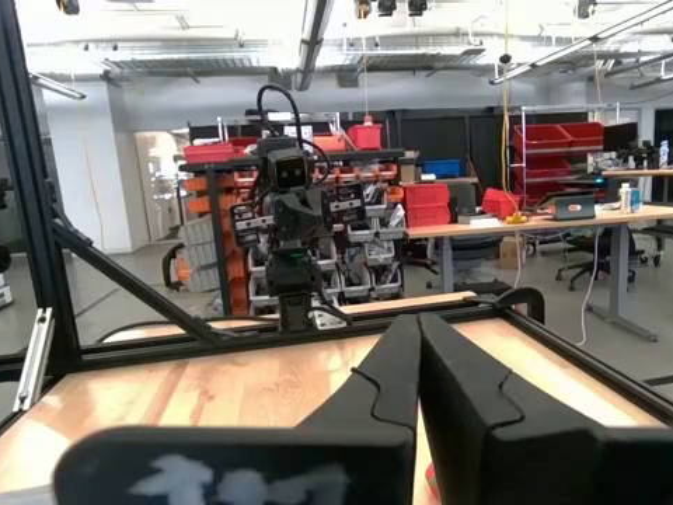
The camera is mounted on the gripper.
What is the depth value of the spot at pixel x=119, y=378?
0.70 m

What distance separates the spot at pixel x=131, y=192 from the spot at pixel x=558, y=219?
4.78 m

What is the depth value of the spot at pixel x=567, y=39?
5.01 m

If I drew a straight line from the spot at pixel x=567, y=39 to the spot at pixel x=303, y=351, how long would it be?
5.70 m

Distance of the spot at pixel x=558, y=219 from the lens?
2.73 m

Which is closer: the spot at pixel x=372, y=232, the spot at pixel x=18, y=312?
the spot at pixel x=372, y=232

